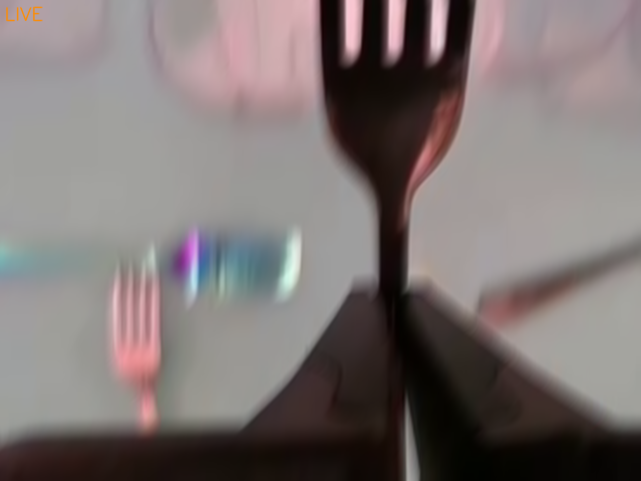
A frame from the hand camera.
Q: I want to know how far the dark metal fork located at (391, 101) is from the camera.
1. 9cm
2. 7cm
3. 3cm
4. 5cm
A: 1
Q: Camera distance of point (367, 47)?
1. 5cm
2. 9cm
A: 2
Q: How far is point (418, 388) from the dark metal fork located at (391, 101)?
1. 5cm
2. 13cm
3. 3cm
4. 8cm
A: 1
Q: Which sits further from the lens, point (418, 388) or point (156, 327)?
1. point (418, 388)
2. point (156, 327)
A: 2
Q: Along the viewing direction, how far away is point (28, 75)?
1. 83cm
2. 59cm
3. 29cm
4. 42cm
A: 3
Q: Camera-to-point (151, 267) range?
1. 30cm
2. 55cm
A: 1
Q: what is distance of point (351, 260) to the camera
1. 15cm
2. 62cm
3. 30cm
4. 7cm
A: 3
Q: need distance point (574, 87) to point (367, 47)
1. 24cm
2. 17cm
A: 1
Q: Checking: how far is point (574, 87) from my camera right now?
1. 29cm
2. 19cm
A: 1
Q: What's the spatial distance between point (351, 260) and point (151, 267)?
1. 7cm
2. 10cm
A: 2
